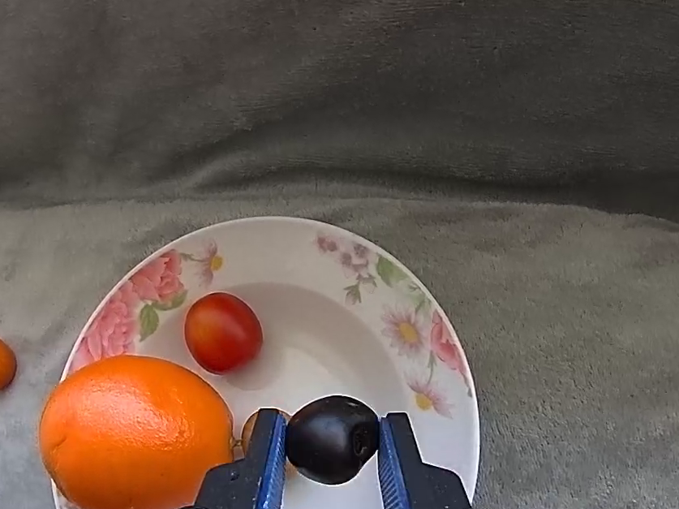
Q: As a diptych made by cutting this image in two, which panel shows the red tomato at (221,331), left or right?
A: Left.
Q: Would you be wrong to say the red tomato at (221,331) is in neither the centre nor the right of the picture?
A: No.
